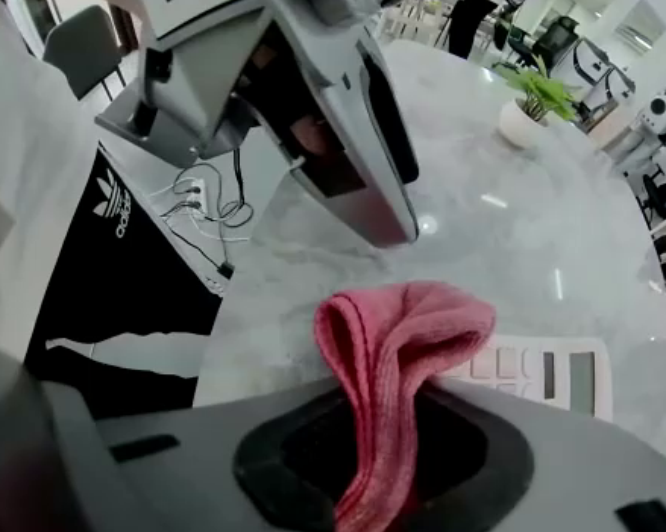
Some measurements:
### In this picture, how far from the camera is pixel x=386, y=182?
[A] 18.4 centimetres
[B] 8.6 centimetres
B

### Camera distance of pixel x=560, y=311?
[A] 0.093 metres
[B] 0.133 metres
B

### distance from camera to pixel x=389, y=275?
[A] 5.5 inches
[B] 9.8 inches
A

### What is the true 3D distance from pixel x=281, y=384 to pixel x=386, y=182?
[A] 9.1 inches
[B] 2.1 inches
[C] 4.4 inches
C

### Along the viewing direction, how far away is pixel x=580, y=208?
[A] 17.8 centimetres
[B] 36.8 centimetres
A

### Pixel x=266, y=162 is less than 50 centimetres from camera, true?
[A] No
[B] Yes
A

